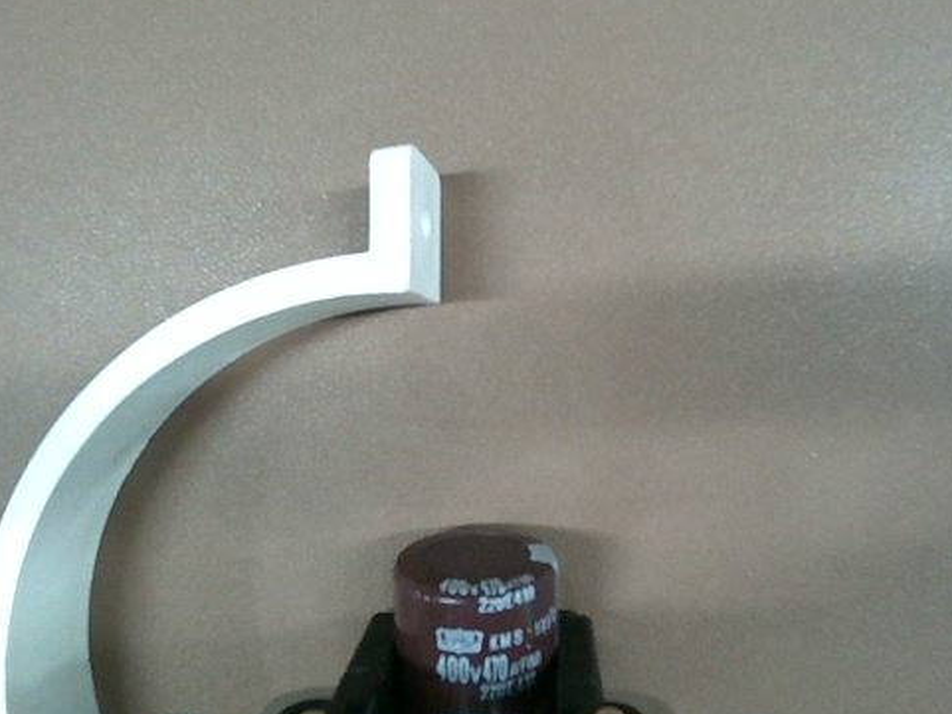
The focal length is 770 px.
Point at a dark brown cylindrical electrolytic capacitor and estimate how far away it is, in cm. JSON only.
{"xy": [474, 590], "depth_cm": 13.1}
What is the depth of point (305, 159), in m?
0.153
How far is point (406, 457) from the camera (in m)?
0.158
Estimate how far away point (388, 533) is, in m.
0.160
